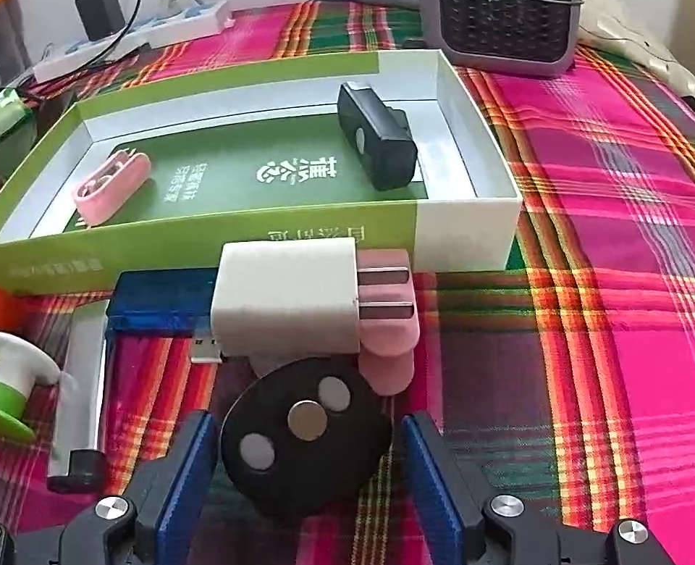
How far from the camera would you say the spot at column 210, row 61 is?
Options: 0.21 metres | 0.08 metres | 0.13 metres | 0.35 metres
0.35 metres

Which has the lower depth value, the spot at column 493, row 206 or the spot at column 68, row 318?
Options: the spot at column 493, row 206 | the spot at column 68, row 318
the spot at column 493, row 206

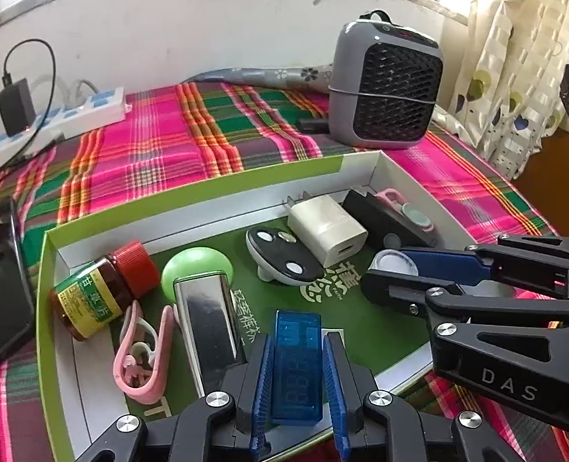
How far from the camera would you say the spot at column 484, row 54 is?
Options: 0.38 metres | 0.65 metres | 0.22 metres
0.38 metres

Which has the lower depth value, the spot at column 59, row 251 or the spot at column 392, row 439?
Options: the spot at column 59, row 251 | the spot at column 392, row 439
the spot at column 392, row 439

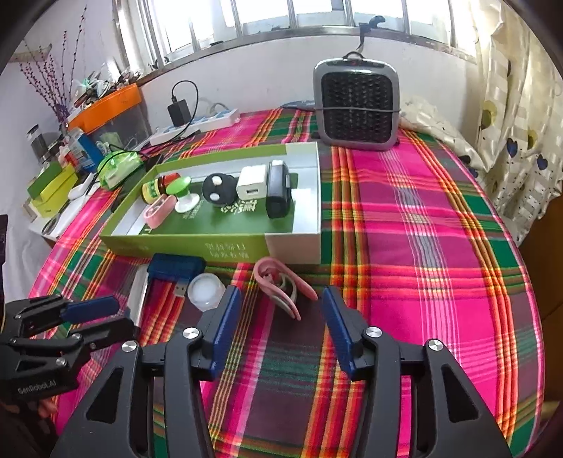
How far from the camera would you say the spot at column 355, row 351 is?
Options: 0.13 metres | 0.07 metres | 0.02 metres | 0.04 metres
0.07 metres

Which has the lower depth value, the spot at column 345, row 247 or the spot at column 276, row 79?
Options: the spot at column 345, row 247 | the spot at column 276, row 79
the spot at column 345, row 247

